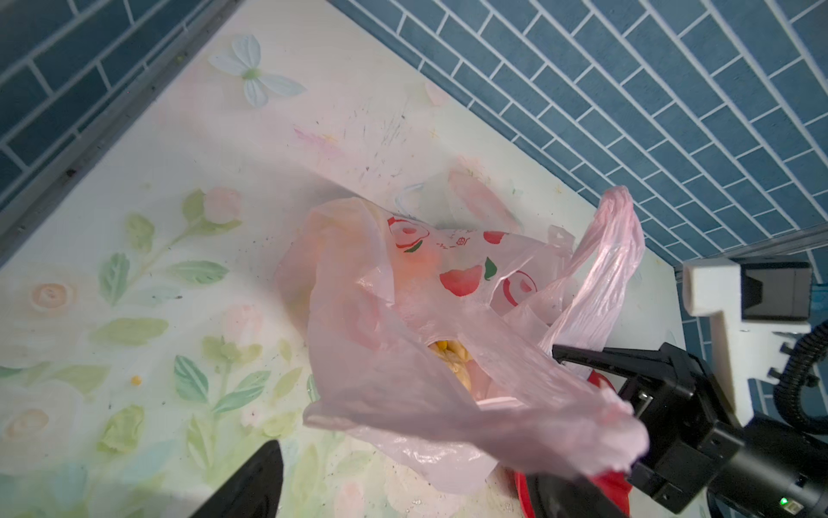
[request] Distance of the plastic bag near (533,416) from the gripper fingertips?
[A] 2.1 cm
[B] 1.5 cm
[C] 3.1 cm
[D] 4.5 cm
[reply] [D]
